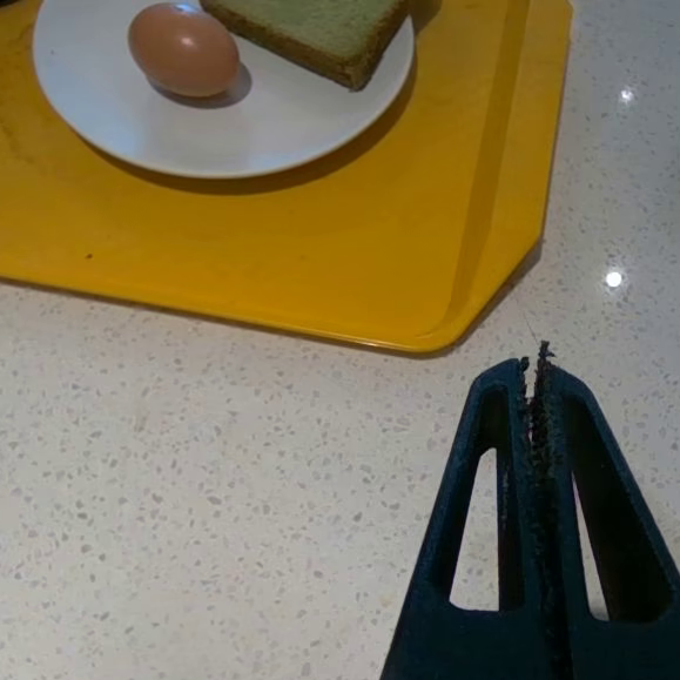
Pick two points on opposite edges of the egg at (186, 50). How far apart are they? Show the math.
Real span ≈ 5.0 cm
Edge pixels: (129, 50), (237, 50)
Span in pixels = 237 − 129 = 108 px
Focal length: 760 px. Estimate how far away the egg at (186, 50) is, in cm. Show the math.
Depth = focal length × real span / span in pixels = 760 × 5.0 / 108 = 35.2 cm
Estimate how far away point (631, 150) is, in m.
0.37
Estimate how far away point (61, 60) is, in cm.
37.4
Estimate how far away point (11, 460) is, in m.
0.30
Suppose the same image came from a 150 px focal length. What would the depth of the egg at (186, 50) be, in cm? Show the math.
Depth = focal length × real span / span in pixels = 150 × 5.0 / 108 = 6.9 cm
